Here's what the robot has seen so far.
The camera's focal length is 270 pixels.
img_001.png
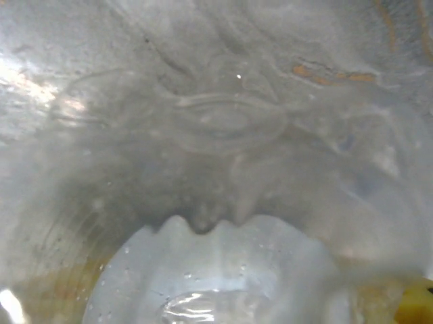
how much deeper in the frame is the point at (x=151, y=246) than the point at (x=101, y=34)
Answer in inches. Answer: Around 1.3 inches
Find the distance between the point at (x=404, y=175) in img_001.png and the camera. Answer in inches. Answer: Around 3.5 inches
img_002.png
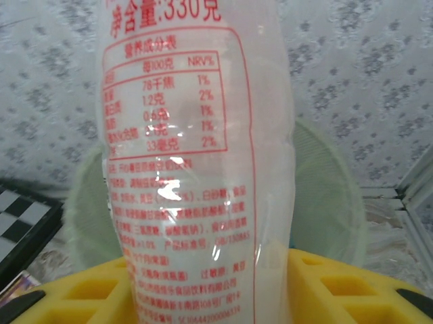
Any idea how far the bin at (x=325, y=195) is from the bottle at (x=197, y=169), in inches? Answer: Around 9.7 inches
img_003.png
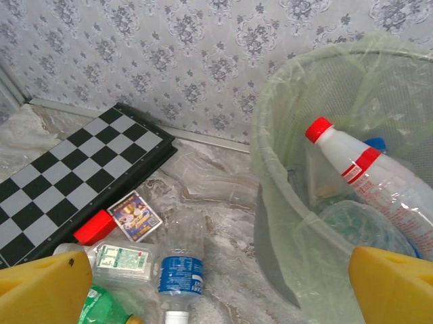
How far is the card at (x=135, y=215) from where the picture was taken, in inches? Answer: Around 18.2 inches
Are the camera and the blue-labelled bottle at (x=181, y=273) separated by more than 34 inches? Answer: No
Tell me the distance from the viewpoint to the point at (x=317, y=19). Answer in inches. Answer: Around 14.1 inches
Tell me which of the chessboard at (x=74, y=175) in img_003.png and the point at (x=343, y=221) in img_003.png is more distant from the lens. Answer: The chessboard at (x=74, y=175) in img_003.png
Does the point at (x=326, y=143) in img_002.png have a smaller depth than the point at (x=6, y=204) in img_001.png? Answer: No
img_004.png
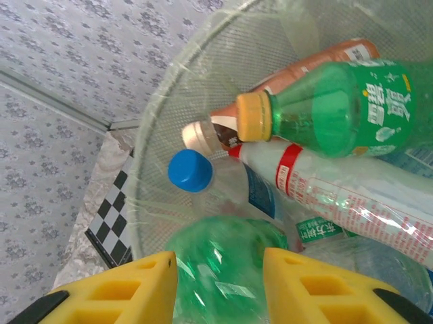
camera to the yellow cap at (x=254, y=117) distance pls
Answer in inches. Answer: Around 6.2 inches
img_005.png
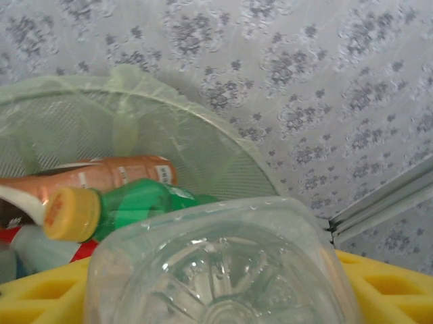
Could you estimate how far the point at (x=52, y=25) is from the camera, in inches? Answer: Around 11.1 inches
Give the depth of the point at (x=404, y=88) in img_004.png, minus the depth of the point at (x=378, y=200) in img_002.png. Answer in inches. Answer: -16.8 inches
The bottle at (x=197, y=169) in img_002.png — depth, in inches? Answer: Around 2.4 inches
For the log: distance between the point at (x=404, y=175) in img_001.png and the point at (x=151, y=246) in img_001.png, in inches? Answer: Around 3.5 inches
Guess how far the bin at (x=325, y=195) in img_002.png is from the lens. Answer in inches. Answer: Around 10.8 inches
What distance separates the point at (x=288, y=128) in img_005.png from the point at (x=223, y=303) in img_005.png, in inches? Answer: Around 13.9 inches
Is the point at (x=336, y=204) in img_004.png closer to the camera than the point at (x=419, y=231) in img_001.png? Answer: No
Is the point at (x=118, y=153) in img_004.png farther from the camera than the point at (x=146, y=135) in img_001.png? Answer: Yes
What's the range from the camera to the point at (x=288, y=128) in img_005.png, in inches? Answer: Around 15.3 inches
